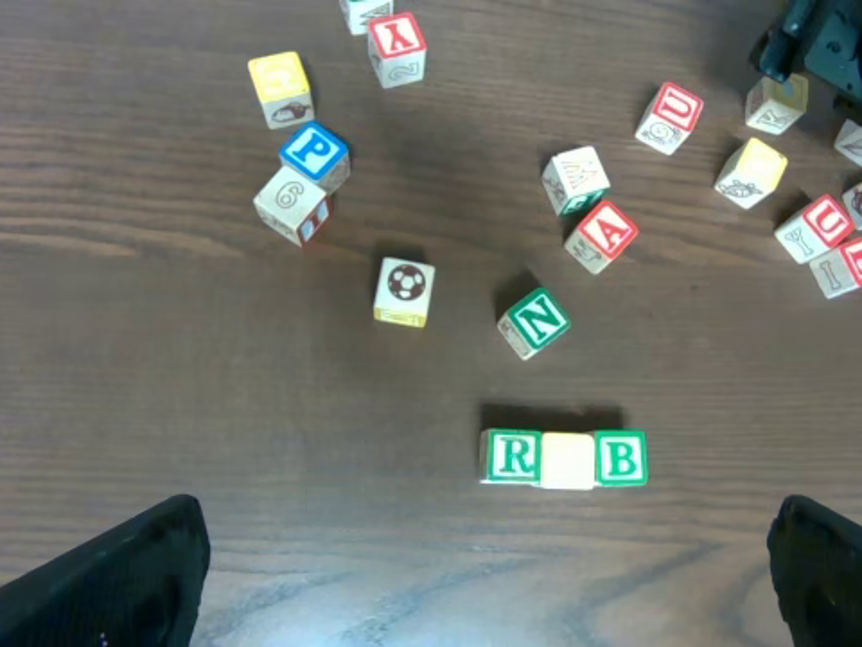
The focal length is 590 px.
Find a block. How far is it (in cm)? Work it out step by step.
Location: (277, 70)
Edges: (259, 97), (307, 81)
Size in pixels = sqrt((307 - 259)^2 + (97 - 81)^2) = 51 px
True size ≈ 3.0 cm
Distance from the camera = focal length * true size / size in pixels = 590 * 3.0 / 51 = 34.7 cm
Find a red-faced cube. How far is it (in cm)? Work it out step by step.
Location: (812, 232)
Edges: (802, 211), (827, 248)
Size in pixels = sqrt((827 - 802)^2 + (248 - 211)^2) = 45 px
True size ≈ 3.0 cm
Distance from the camera = focal length * true size / size in pixels = 590 * 3.0 / 45 = 39.3 cm
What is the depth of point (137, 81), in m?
0.363
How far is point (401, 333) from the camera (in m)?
0.352
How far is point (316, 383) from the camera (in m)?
0.337
